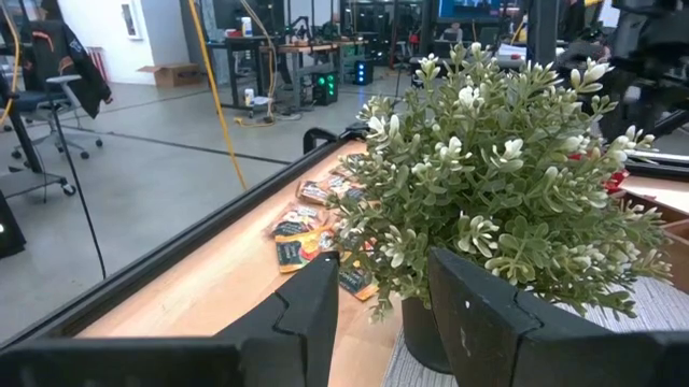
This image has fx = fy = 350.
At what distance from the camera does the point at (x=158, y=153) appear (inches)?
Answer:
Approx. 122.8 inches.
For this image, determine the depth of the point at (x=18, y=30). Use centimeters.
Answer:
Approx. 253.7 centimeters.
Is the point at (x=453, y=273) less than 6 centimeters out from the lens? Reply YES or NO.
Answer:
NO.
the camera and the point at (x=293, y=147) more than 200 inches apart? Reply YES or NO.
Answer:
NO.
